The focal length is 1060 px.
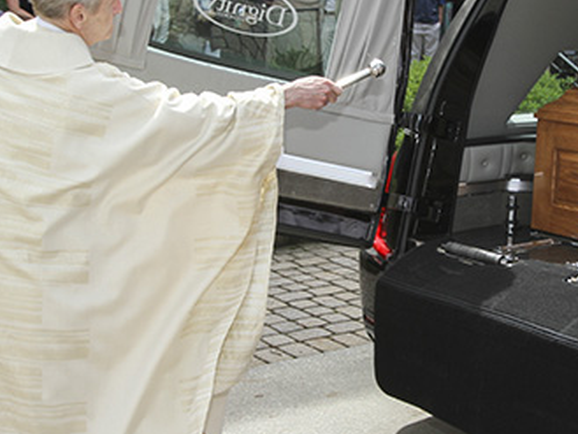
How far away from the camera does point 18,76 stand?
122 inches

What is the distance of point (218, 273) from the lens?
131 inches

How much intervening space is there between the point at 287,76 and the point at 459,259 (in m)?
1.03

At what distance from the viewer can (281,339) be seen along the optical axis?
18.7ft

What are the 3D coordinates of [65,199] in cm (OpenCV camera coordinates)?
(-64, -5, 310)

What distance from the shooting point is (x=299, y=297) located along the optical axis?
6.58 meters

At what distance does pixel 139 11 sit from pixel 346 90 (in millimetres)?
877

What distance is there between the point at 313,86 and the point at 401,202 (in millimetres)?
927

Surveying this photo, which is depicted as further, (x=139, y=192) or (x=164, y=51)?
(x=164, y=51)

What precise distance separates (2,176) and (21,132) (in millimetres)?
137

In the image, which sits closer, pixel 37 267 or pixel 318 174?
pixel 37 267

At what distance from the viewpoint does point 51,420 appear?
3161 mm

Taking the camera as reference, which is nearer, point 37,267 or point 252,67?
point 37,267

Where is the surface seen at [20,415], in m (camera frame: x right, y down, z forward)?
(-0.78, 0.58, 3.17)

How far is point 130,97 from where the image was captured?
3.13 meters

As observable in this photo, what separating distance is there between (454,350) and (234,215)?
882mm

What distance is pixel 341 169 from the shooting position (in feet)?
14.3

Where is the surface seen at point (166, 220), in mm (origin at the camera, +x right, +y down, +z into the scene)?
(-369, 11, 3245)

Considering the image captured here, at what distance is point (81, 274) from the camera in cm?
315

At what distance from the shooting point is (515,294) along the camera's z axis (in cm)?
351

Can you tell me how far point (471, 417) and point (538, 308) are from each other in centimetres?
44
